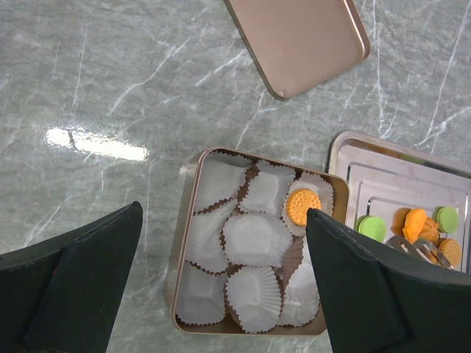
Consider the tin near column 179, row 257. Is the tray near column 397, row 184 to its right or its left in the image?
right

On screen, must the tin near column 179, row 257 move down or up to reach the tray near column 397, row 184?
up

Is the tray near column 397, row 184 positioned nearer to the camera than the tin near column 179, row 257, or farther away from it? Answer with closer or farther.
farther

